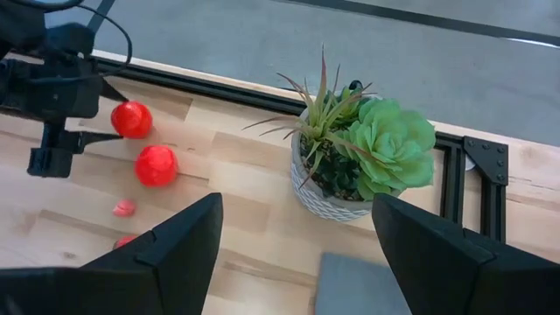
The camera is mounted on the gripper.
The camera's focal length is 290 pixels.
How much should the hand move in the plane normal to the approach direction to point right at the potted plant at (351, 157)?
5.5 centimetres to the right, then 3.6 centimetres down
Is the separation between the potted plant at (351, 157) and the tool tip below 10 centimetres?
No
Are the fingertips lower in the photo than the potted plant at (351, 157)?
Yes
